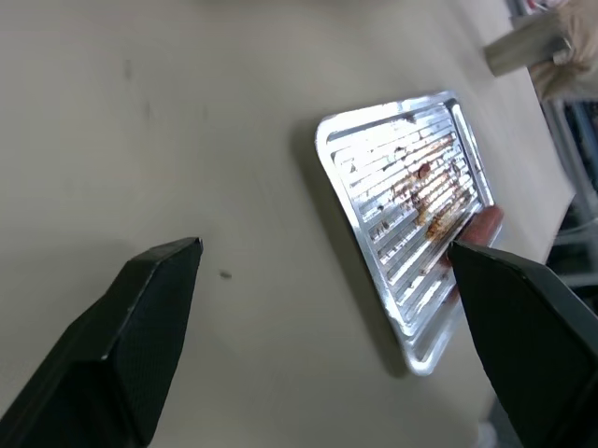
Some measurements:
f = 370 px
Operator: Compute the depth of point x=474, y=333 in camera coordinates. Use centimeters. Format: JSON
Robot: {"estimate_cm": 8.8}
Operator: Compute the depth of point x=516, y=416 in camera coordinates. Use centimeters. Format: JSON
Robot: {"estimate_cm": 7.1}
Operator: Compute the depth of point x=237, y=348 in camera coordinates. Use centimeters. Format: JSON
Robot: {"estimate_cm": 10.8}
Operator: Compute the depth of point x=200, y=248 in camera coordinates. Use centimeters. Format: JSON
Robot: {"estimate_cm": 10.2}
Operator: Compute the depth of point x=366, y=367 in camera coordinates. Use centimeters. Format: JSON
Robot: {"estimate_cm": 15.3}
